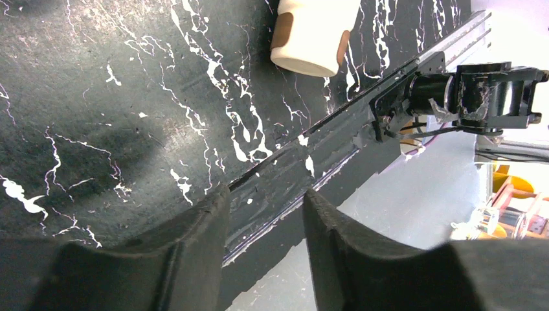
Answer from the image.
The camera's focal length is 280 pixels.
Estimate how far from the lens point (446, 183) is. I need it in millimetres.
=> The camera is 587 millimetres from point (446, 183).
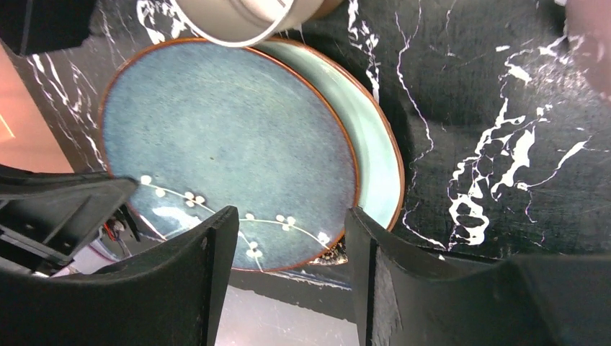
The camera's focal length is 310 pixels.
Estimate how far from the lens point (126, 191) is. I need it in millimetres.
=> The camera is 268 millimetres from point (126, 191).
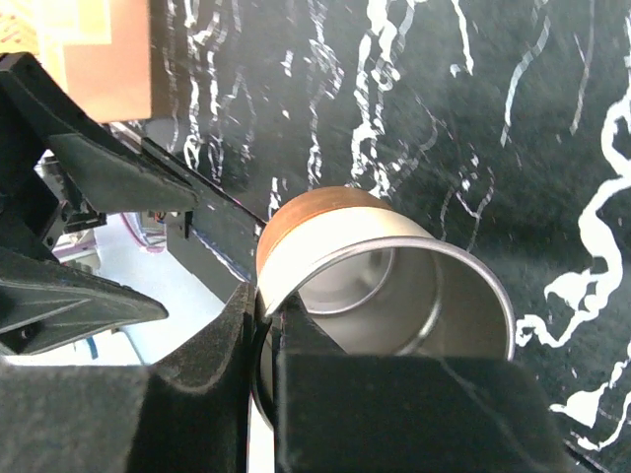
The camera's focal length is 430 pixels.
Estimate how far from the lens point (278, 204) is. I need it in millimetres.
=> The camera is 349 millimetres from point (278, 204).
